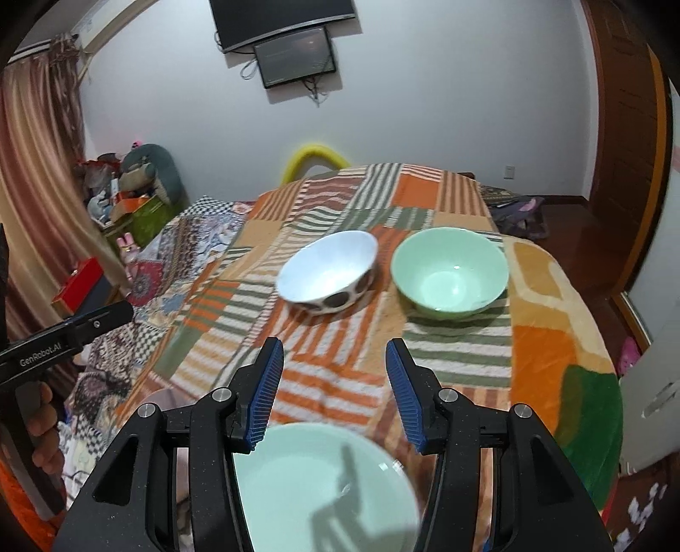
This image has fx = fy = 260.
what is distance of the spot at pixel (x=148, y=201) to the camera
1.250 meters

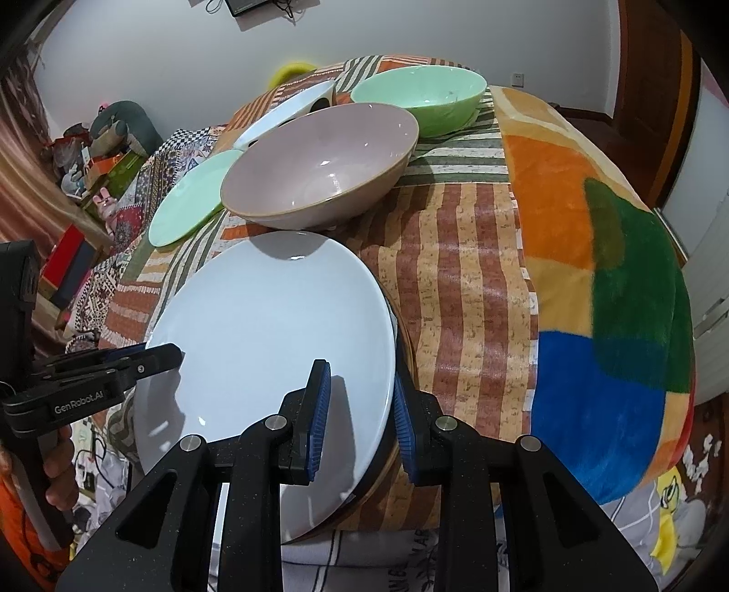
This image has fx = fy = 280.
what is distance of the spot at pixel (x=412, y=211) to the camera
0.178 meters

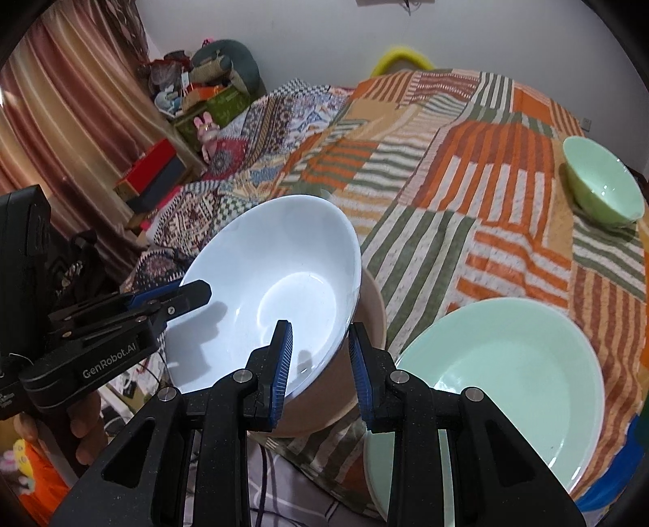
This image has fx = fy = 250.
what is distance of the spot at pixel (x=193, y=355) to the camera
0.155 meters

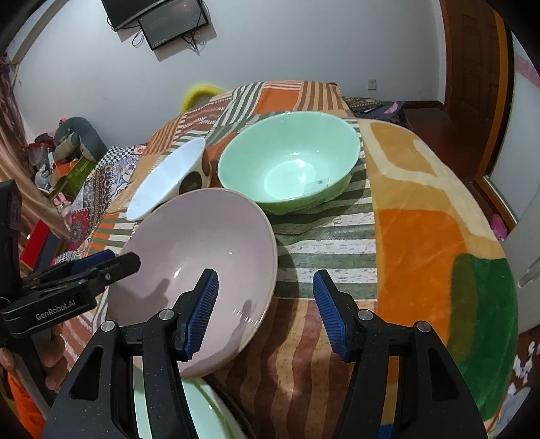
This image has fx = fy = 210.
what is distance of the spot at pixel (x=353, y=326) to the camera
0.069 meters

